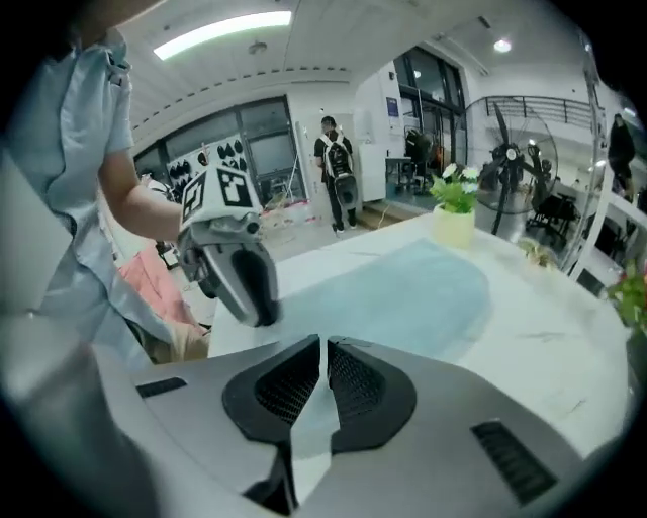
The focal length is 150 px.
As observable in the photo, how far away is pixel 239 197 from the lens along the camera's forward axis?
165mm

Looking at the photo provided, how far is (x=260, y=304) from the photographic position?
0.174 meters

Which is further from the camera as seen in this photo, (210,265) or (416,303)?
(416,303)

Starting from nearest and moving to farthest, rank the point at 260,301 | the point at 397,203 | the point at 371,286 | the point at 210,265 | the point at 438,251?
the point at 210,265 → the point at 260,301 → the point at 371,286 → the point at 438,251 → the point at 397,203

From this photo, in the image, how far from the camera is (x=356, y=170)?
2383 millimetres

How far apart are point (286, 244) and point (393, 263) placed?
2125mm

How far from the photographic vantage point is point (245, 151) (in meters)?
2.294

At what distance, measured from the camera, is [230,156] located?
226.1 cm

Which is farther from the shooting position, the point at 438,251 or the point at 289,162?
the point at 289,162

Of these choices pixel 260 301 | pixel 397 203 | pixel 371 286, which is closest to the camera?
pixel 260 301

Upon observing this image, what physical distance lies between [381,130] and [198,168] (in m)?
3.669

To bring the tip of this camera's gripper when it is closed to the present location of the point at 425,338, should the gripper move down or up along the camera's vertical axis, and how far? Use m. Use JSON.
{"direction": "down", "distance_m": 0.037}

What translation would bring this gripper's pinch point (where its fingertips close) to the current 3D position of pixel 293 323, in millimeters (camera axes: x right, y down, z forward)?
(-36, 32, 95)

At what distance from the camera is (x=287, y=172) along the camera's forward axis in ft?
8.781

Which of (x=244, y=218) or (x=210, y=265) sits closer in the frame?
(x=210, y=265)

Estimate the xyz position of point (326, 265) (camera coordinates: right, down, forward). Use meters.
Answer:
(0.003, 0.007, 0.312)

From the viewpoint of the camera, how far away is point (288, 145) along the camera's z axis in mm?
2457

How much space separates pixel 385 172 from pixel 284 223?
6.870 feet

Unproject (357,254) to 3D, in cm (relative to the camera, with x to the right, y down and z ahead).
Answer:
(7.2, -1.7, 32.9)

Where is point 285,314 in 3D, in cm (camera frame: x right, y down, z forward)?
(-5.8, 7.8, 21.8)

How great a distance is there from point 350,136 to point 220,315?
2909 millimetres

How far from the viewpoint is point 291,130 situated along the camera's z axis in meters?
2.309

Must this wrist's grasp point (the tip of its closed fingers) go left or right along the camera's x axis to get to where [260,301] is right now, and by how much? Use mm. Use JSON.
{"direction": "left", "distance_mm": 71}

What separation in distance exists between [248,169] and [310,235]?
5.996 feet

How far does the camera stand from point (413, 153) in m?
2.703

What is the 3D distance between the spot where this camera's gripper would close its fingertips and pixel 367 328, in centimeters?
9.9

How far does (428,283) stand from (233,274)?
0.278m
